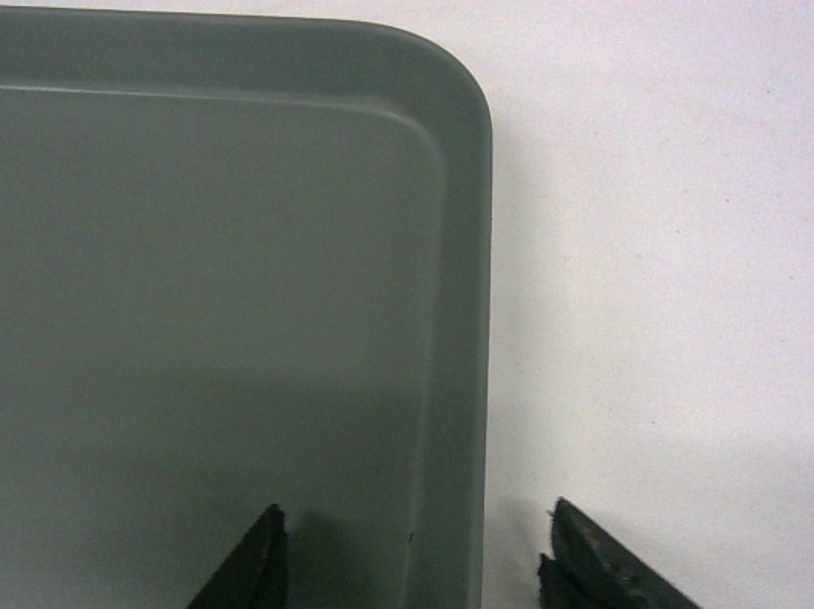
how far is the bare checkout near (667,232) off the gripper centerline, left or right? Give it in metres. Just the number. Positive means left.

-0.060

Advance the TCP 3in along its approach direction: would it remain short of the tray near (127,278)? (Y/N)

N

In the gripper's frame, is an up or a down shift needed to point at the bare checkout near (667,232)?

up

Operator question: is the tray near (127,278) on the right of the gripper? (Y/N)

N

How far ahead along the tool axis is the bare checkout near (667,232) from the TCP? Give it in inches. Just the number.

2.4

